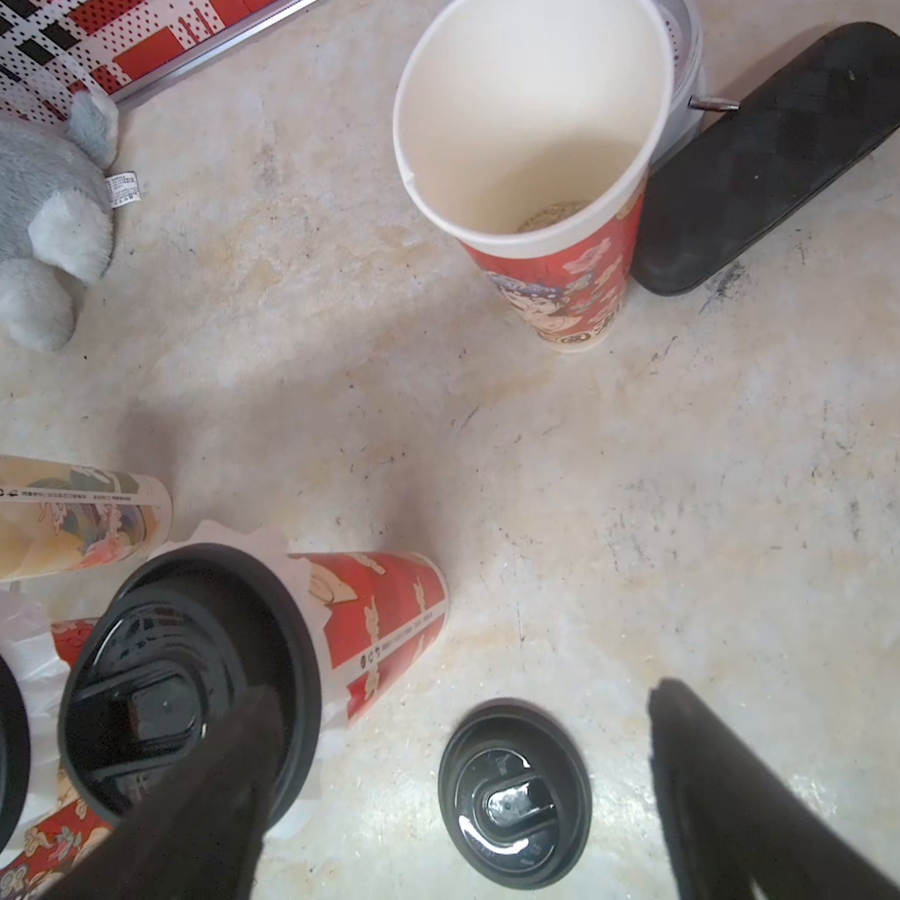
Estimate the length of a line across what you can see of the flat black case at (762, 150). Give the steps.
Real size: about 6.1 cm
Endpoints: (730, 110), (804, 204)
Size in pixels = sqrt((804 - 730)^2 + (204 - 110)^2) = 120 px
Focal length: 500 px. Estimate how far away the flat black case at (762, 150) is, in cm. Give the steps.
Distance from the camera = focal length * real size / size in pixels = 500 * 6.1 / 120 = 25.4 cm
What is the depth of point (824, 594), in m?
0.264
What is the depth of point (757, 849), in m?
0.067
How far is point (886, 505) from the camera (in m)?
0.261
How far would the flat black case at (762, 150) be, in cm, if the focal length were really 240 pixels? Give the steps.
Distance from the camera = focal length * real size / size in pixels = 240 * 6.1 / 120 = 12.2 cm
